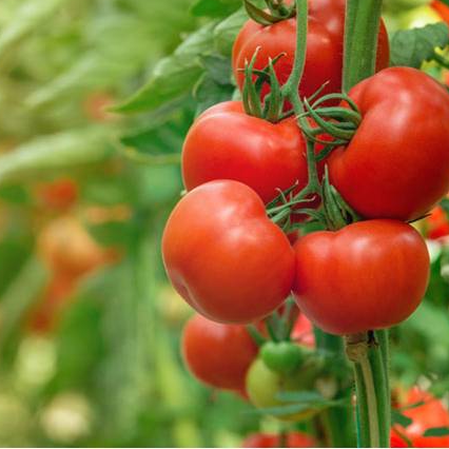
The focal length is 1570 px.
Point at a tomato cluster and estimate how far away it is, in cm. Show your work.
Position in the image: (273, 173)
Endpoints: (219, 385), (384, 31)
Span in the image = sqrt((384 - 219)^2 + (385 - 31)^2) = 391 px
Physical span ≈ 18.9 cm
Depth = focal length * physical span / span in the image = 1570 * 18.9 / 391 = 75.9 cm
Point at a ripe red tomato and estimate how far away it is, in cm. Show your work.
Position in the image: (316, 43)
Endpoints: (232, 58), (384, 28)
Span in the image = sqrt((384 - 232)^2 + (58 - 28)^2) = 155 px
Physical span ≈ 7.9 cm
Depth = focal length * physical span / span in the image = 1570 * 7.9 / 155 = 80.0 cm
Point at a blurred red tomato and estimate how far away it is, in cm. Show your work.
Position in the image: (279, 440)
Endpoints: (243, 440), (315, 440)
Span in the image = 315 - 243 = 72 px
Physical span ≈ 4.6 cm
Depth = focal length * physical span / span in the image = 1570 * 4.6 / 72 = 100.3 cm
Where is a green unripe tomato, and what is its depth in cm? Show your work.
Position in the image: (275, 385)
Endpoints: (247, 375), (318, 409)
Span in the image = sqrt((318 - 247)^2 + (409 - 375)^2) = 79 px
Physical span ≈ 4.8 cm
Depth = focal length * physical span / span in the image = 1570 * 4.8 / 79 = 95.4 cm
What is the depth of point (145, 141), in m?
1.065
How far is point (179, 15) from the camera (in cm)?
130.2
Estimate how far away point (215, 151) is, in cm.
77.2
